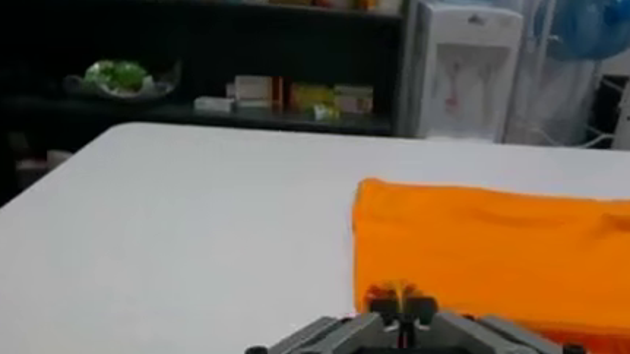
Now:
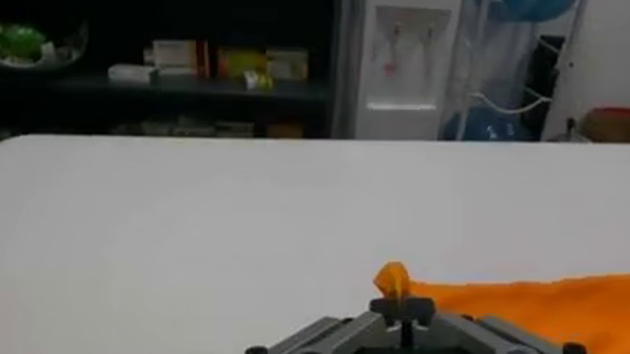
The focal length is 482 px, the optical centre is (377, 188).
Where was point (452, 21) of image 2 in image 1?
[511, 57]
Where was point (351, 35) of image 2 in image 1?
[414, 72]
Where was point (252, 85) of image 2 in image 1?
[320, 117]
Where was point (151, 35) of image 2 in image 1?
[234, 71]
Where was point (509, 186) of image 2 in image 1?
[545, 180]
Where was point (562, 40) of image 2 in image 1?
[625, 79]
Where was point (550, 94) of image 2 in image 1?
[612, 131]
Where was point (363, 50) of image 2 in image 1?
[424, 84]
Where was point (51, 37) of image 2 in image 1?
[151, 72]
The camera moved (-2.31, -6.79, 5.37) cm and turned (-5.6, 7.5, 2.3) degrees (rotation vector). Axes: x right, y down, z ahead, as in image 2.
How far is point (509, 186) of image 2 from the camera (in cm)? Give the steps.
Match in image 1: (545, 180)
Lens distortion: small
With the camera's turn undone = (545, 180) rotated by (5.6, -7.5, -2.3) degrees = (476, 128)
Parallax in y = 128 - 186 = -58 px
Pixels from centre = 128 - 188 = -60 px
Depth = (focal length * move down - pixels from centre * move ahead) / parallax = (482 * (-6.79) - (-60) * 5.37) / (-58) = (-3272.78 - (-322.2)) / (-58) = -2950.58 / (-58) = 50.9 cm
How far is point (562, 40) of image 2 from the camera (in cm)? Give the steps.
Match in image 1: (625, 79)
Lens distortion: small
With the camera's turn undone = (625, 79) rotated by (5.6, -7.5, -2.3) degrees = (550, 27)
Parallax in y = 27 - 40 = -13 px
Pixels from centre = 27 - 188 = -161 px
Depth = (focal length * move down - pixels from centre * move ahead) / parallax = (482 * (-6.79) - (-161) * 5.37) / (-13) = (-3272.78 - (-864.57)) / (-13) = -2408.21 / (-13) = 185.2 cm
